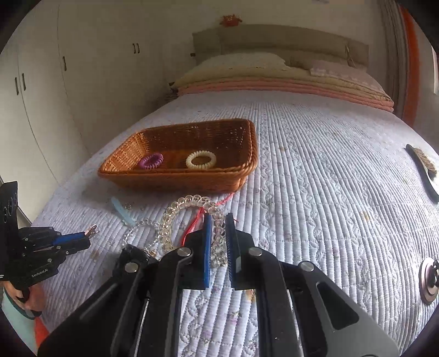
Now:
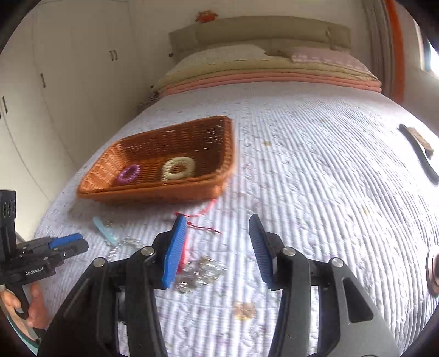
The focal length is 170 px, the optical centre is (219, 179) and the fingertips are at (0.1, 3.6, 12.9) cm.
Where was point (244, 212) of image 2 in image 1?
[259, 206]
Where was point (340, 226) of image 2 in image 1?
[343, 227]
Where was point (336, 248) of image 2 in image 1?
[338, 244]
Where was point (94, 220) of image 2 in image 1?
[112, 200]
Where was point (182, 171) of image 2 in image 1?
[205, 163]
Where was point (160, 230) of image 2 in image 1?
[180, 214]
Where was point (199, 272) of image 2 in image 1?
[217, 254]
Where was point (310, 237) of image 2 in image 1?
[316, 233]
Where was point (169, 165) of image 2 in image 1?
[192, 157]
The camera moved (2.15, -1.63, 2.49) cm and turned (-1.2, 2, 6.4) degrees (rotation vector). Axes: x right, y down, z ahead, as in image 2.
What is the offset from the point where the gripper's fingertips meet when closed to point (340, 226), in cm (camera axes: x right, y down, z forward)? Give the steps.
In image 1: (343, 227)
Lens distortion: too large to triangulate
Estimated depth: about 16.7 cm
Right of the camera: about 15.2 cm
Down from the camera: about 6.0 cm
From the fingertips = (right, down, depth) - fingertips = (15.2, 6.0, 16.7) - (0.1, 3.6, 12.9) = (15.1, 2.4, 3.8) cm
Between the fingers? no
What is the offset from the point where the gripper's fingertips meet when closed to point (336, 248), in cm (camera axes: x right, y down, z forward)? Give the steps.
In image 1: (338, 244)
Lens distortion: too large to triangulate
Estimated depth: about 14.9 cm
Right of the camera: about 13.5 cm
Down from the camera: about 8.0 cm
From the fingertips = (right, down, depth) - fingertips = (13.5, 8.0, 14.9) - (0.1, 3.6, 12.9) = (13.4, 4.4, 2.0) cm
Between the fingers? no
